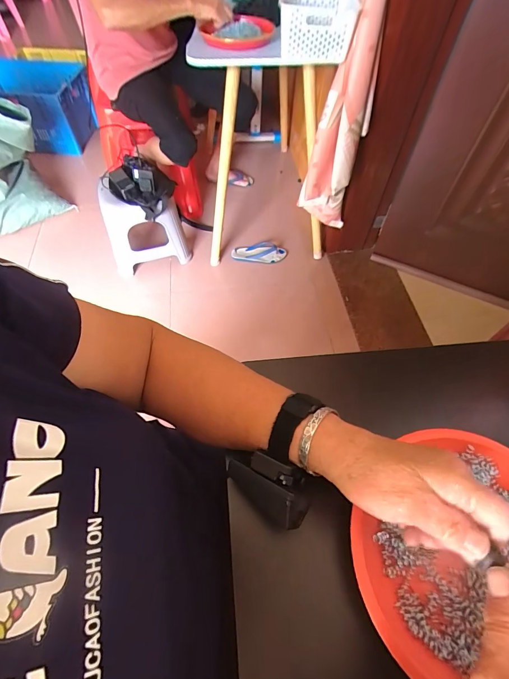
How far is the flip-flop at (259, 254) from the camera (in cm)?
159.2
